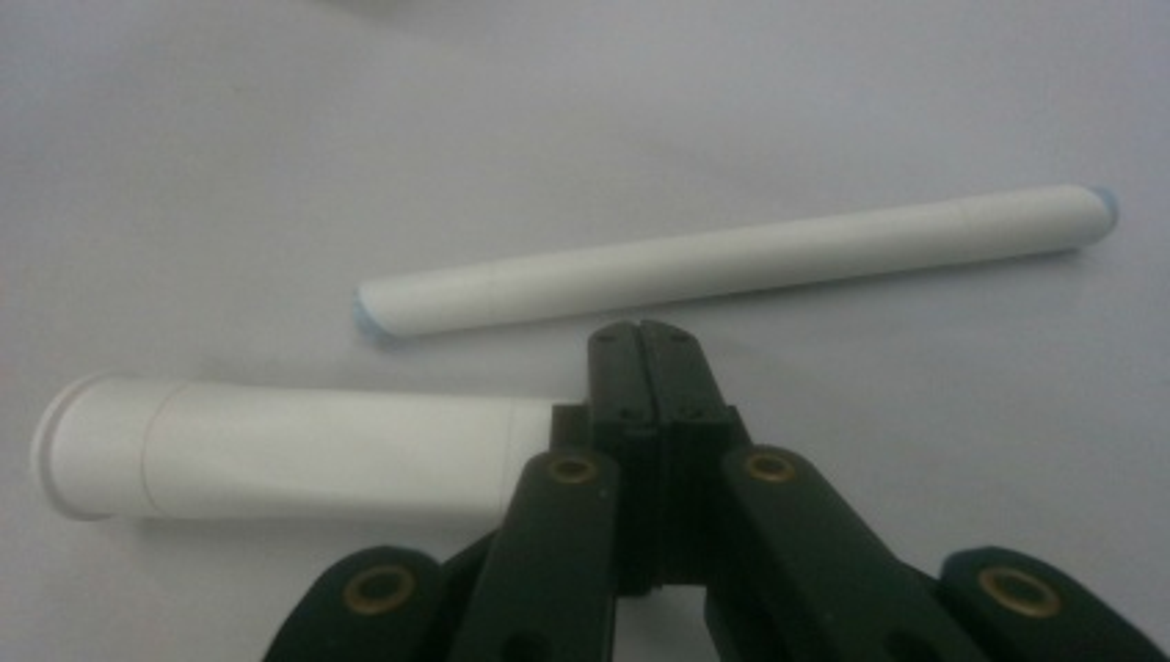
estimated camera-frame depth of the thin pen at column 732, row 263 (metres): 0.11
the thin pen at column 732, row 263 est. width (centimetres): 1
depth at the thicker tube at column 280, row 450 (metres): 0.11
